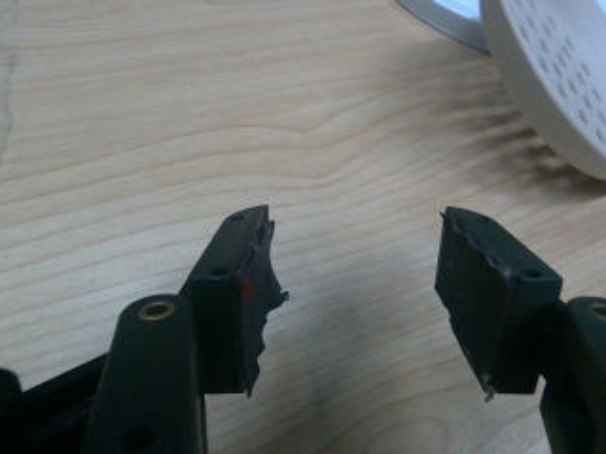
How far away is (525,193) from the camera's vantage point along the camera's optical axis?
6.18 inches

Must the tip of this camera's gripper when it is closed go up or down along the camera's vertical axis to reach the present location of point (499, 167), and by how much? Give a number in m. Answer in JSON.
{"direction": "up", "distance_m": 0.032}

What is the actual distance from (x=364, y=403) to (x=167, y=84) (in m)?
0.158

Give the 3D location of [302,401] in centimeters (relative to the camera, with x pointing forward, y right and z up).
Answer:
(11.7, 0.0, -5.0)

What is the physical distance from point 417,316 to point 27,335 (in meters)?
0.120

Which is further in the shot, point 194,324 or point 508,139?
point 508,139

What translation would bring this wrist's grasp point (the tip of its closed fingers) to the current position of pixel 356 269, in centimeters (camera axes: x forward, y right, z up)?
(2.6, 0.5, -0.7)

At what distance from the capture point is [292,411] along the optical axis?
11.5 cm

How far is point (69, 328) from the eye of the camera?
128 mm

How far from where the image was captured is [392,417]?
11.4cm

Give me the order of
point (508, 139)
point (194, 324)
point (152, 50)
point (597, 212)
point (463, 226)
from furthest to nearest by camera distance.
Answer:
point (152, 50)
point (508, 139)
point (597, 212)
point (463, 226)
point (194, 324)

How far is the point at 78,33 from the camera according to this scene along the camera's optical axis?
0.692 feet

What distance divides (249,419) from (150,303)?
5.9 cm

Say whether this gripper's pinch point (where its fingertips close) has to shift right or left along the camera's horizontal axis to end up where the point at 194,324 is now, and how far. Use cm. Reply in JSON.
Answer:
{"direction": "left", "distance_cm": 3.2}

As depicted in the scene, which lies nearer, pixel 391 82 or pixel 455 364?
pixel 455 364

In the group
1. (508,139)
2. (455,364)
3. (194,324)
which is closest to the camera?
(194,324)

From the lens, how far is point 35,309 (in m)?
0.132

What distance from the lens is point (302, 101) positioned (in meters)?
0.184

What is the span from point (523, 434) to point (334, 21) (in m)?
0.204

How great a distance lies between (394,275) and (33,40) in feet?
0.686

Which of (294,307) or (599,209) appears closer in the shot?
(294,307)

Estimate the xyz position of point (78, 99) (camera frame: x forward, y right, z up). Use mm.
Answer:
(184, -99, 56)

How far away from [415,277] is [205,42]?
15.6 centimetres

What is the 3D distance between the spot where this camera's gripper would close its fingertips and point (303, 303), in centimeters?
2.9

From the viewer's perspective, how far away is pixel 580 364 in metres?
0.061

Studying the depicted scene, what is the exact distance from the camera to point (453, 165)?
165 mm

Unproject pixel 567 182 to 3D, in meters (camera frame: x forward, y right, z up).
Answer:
(0.160, 0.106, 0.018)
